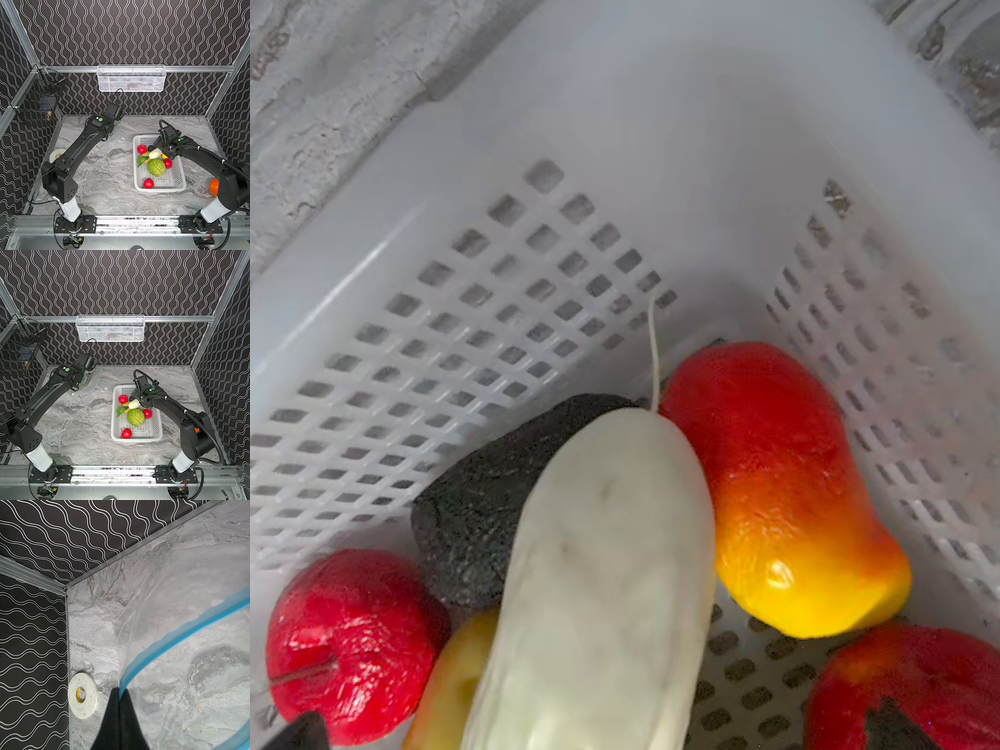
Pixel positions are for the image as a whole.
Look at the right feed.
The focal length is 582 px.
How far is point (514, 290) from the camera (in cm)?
14.3
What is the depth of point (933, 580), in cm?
16.5
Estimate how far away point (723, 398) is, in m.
0.150
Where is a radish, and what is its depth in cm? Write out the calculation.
Position in the image: (588, 627)
Opposite edges: (486, 663), (688, 720)
Size in pixels = √((688 − 486)² + (720 − 663)²) = 210 px
Real size ≈ 4.5 cm
Distance from the camera = focal length × real size ÷ size in pixels = 582 × 4.5 ÷ 210 = 12.5 cm
